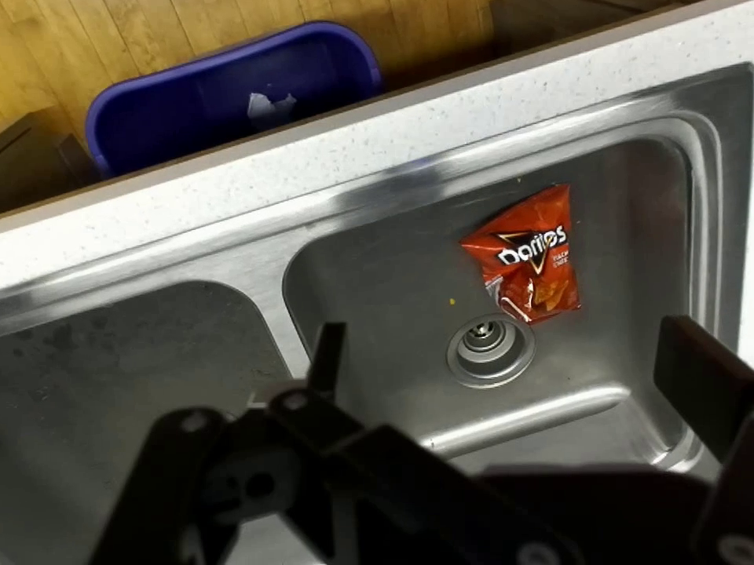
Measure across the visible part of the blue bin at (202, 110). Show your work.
Real size ~ 38.2 cm
Edges: (85, 139), (371, 50)
Size in pixels = sqrt((371 - 85)**2 + (139 - 50)**2) = 300 px
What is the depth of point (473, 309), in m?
0.68
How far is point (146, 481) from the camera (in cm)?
9.1
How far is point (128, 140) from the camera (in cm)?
79.1
